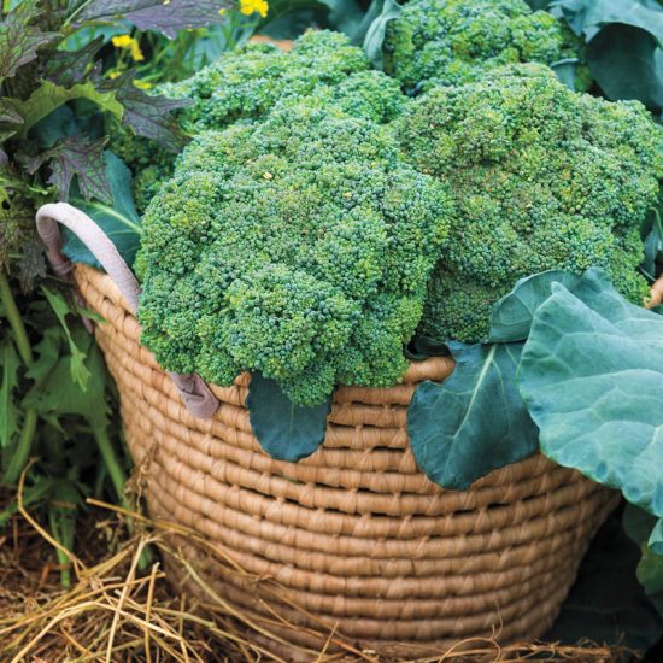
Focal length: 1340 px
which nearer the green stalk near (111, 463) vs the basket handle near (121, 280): The basket handle
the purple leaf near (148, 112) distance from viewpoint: 82.8cm
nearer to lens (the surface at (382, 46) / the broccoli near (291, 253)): The broccoli near (291, 253)
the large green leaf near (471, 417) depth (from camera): 73.6cm
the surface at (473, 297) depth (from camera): 77.6cm
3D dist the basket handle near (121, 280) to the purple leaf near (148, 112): 12.3cm
